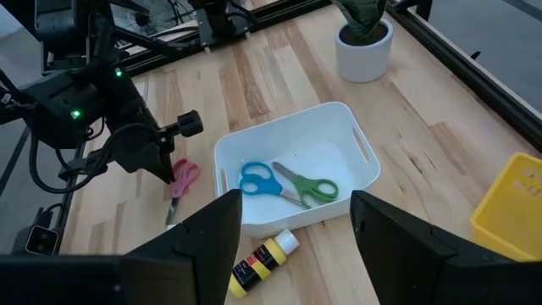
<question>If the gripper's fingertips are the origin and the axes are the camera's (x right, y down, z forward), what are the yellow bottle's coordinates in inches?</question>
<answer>-1.2, 4.6, 8.7</answer>
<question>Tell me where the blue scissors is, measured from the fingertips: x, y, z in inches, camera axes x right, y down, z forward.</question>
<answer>-0.6, 1.1, 12.0</answer>
